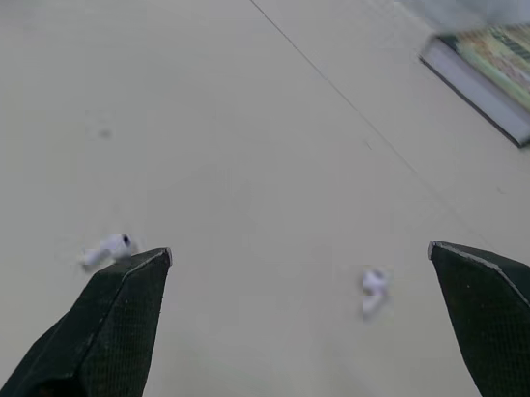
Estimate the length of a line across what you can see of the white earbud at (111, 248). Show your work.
True size ≈ 2.7 cm
Opposite edges: (82, 258), (130, 242)
Size in pixels = sqrt((130 - 82)^2 + (258 - 242)^2) = 51 px
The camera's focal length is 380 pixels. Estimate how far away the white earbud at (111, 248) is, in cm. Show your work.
Depth = focal length * true size / size in pixels = 380 * 2.7 / 51 = 20.1 cm
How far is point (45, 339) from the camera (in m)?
0.06
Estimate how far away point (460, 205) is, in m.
0.33
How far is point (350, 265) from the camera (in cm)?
25.5
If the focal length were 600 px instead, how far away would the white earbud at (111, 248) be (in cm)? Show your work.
Depth = focal length * true size / size in pixels = 600 * 2.7 / 51 = 31.8 cm
